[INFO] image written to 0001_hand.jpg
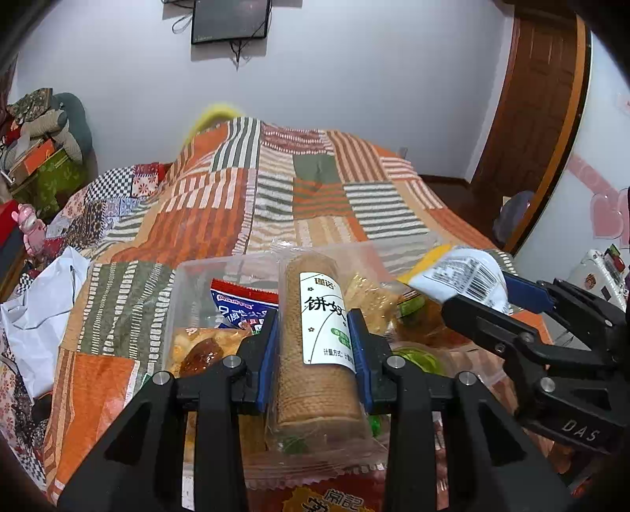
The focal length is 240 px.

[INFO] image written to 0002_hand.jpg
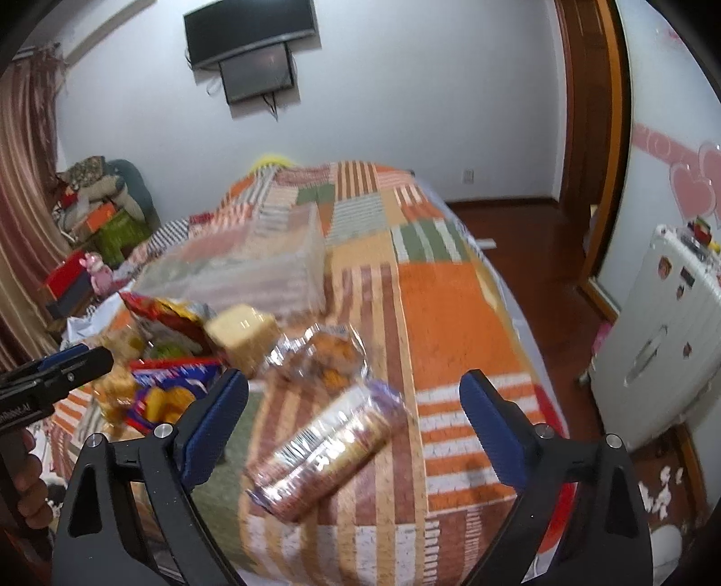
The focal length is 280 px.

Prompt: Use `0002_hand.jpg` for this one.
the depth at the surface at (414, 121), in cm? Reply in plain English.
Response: Somewhere near 138.9 centimetres.

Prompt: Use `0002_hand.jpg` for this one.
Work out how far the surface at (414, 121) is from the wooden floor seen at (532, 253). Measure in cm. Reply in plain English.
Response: Approximately 101.9 centimetres.

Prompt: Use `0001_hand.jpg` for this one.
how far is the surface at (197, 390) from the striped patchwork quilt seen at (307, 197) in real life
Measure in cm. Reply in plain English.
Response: ~45.8 centimetres

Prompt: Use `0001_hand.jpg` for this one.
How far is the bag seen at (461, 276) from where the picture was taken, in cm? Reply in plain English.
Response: Maybe 11.1 centimetres.

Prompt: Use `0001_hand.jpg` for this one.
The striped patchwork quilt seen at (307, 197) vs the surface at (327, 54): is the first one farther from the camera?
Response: no

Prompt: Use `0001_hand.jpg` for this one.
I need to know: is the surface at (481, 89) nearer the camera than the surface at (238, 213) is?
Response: no

